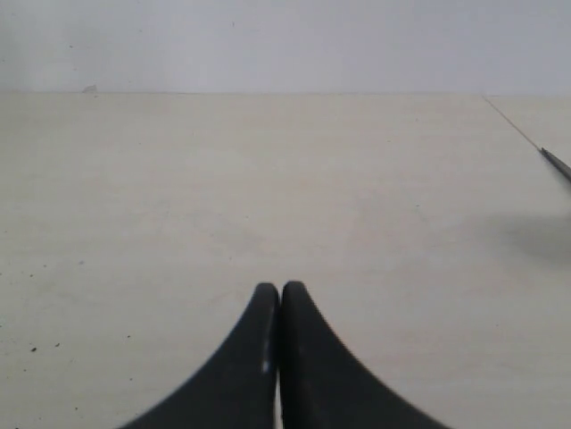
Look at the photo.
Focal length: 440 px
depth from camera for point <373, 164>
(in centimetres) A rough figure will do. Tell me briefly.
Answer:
51 centimeters, roughly.
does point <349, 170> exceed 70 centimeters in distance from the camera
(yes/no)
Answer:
No.
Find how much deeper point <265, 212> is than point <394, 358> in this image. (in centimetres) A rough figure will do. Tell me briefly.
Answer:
Depth difference is 13 centimeters.
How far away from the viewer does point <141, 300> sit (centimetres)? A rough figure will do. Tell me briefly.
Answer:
33 centimeters.
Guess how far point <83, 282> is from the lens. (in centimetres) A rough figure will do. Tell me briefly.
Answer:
Approximately 34 centimeters.
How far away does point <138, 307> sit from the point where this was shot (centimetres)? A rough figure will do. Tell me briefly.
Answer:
Close to 32 centimeters.
